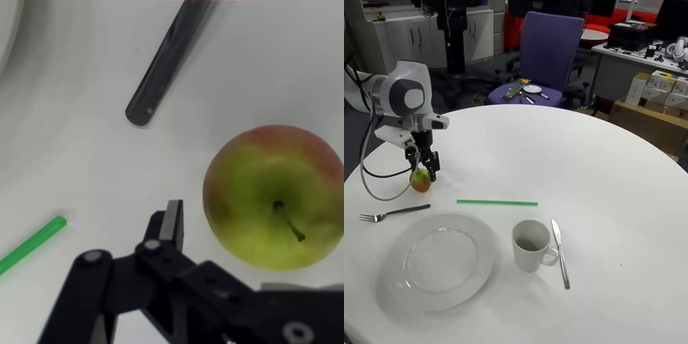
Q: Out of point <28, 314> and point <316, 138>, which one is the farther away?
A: Point <28, 314>.
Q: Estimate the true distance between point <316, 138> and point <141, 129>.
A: 0.104m.
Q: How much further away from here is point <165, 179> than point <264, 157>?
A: 0.073m.
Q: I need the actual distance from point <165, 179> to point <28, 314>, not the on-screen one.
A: 0.140m.
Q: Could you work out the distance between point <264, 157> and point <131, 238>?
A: 0.116m.
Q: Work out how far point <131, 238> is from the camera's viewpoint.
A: 0.214m.
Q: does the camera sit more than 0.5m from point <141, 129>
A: No.
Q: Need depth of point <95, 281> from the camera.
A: 0.098m.
